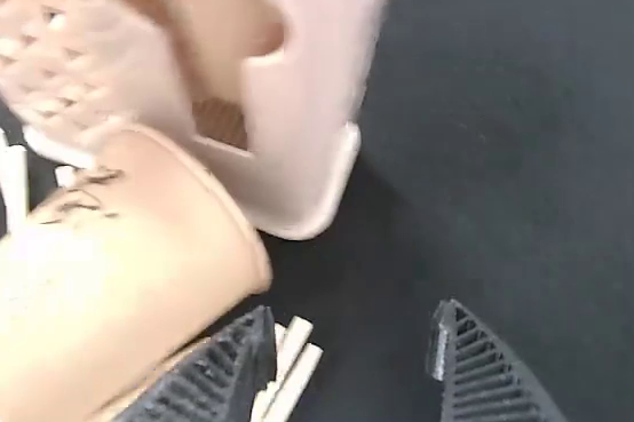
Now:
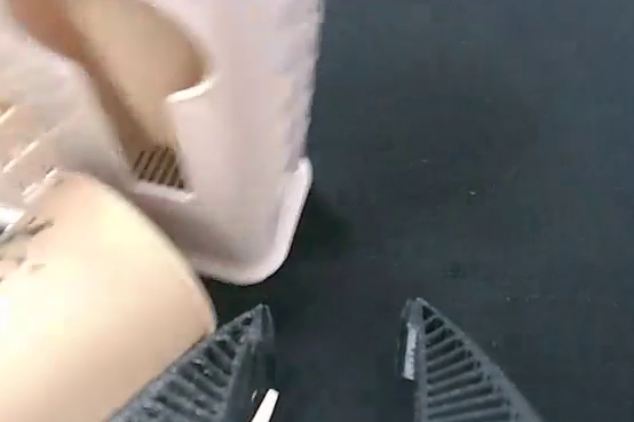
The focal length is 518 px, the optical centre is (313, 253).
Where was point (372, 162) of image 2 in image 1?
[425, 129]
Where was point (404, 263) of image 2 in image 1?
[447, 234]
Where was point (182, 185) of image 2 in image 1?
[244, 145]
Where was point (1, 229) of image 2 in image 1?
[57, 164]
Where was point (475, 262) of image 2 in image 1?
[518, 239]
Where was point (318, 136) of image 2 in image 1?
[373, 97]
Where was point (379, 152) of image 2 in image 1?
[433, 119]
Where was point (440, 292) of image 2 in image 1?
[479, 265]
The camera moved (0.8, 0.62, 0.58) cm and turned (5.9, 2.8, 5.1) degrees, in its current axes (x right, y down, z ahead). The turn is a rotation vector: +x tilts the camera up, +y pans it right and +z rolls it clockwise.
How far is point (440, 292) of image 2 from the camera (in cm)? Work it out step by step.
In image 1: (479, 265)
Lens distortion: small
Corrected for the turn = (479, 265) rotated by (-5.9, -2.8, -5.1) degrees = (455, 304)
Disparity in x = 455 - 440 = 15 px
Pixels from centre = 455 - 313 = 142 px
Depth = (focal length * move right - pixels from centre * move ahead) / disparity = (518 * 0.8 - 142 * 0.58) / 15 = (414.4 - 82.36) / 15 = 332.04 / 15 = 22.1 cm
